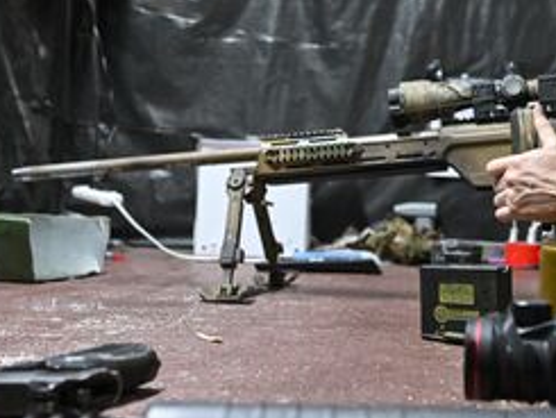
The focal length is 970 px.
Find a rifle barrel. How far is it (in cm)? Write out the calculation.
Position in the image: (135, 164)
Opposite edges: (12, 176), (259, 151)
Size in the image = √((259 − 12)² + (176 − 151)²) = 248 px
Physical size ≈ 42.8 cm
Depth = focal length × physical size ÷ size in the image = 970 × 42.8 ÷ 248 = 167.4 cm
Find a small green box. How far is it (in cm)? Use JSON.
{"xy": [1, 246], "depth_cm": 164.9}
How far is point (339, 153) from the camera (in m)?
1.635
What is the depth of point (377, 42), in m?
2.437
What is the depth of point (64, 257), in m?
1.729
